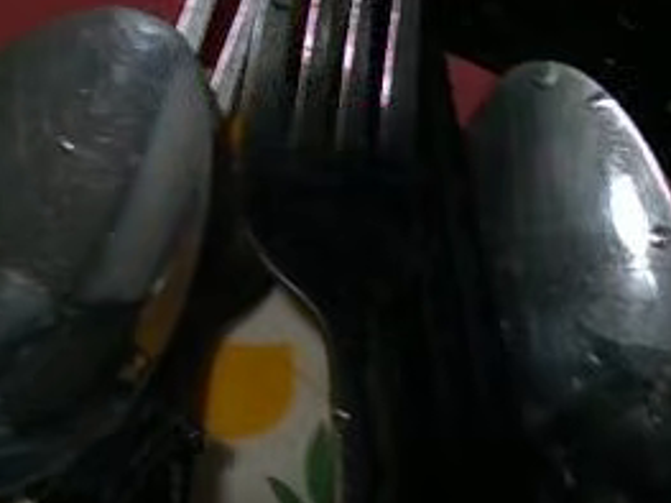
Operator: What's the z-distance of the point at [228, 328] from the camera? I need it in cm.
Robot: Roughly 13.1 centimeters.
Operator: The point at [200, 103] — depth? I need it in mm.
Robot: About 133 millimeters from the camera.
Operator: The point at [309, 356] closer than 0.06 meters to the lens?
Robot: no
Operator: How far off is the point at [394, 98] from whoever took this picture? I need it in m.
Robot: Around 0.147 meters.
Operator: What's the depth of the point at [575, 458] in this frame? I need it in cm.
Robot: Looks like 12.6 centimeters.
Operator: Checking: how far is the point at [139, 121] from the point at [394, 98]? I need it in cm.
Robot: Estimated: 3.7 centimeters.
